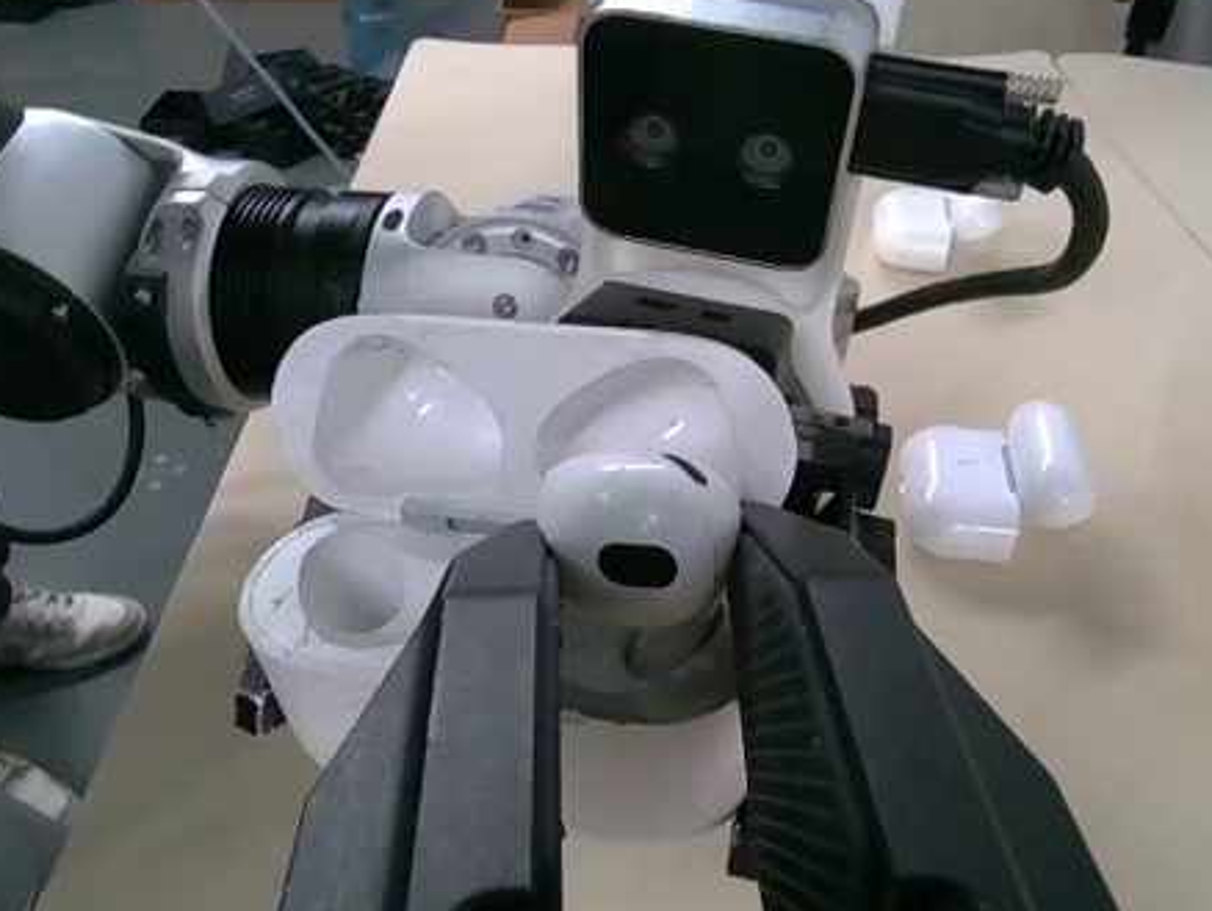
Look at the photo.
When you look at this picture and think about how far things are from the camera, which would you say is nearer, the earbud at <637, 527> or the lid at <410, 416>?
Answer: earbud
